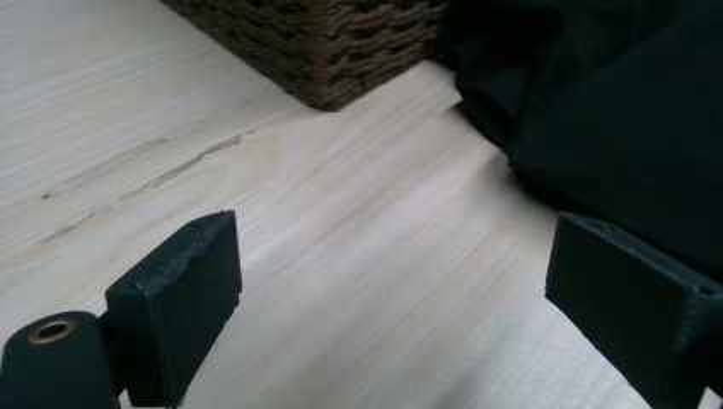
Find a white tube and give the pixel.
I don't see any white tube in this image.
Can you tell me whether pixel (350, 387) or the garment at (614, 111) is closer to the camera?
Pixel (350, 387) is nearer the lens.
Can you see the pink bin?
No
